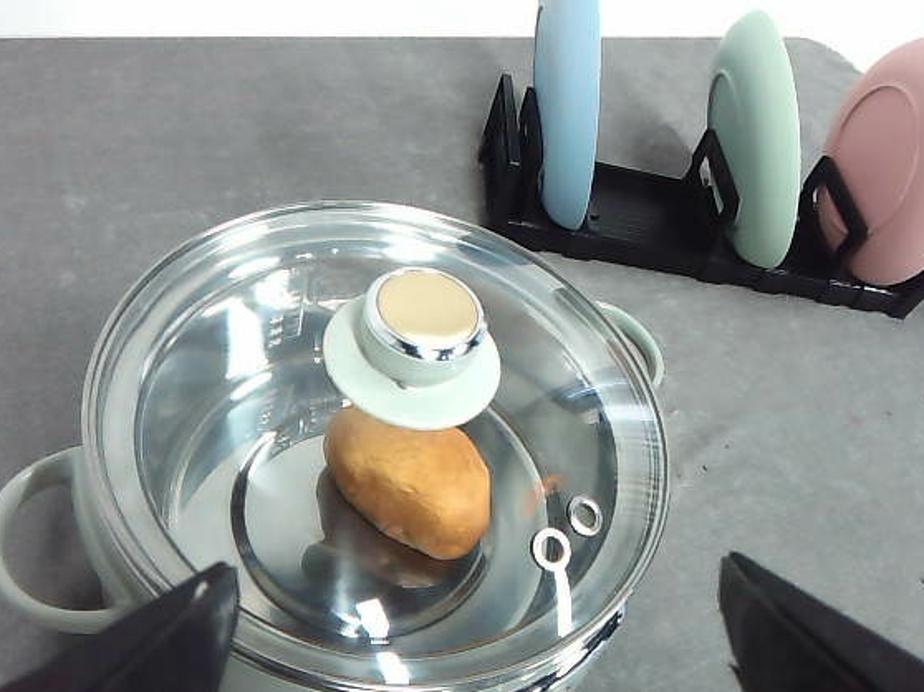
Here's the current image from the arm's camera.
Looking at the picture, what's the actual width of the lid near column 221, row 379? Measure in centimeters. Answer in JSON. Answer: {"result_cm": 24.1}
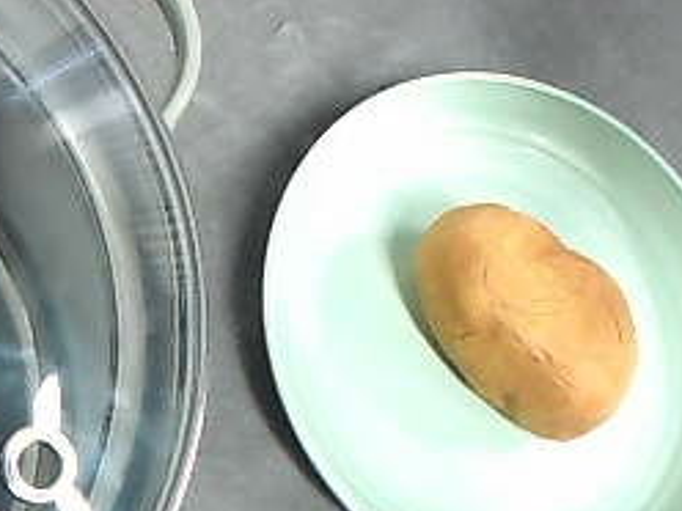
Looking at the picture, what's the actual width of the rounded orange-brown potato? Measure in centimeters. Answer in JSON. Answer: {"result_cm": 6.2}
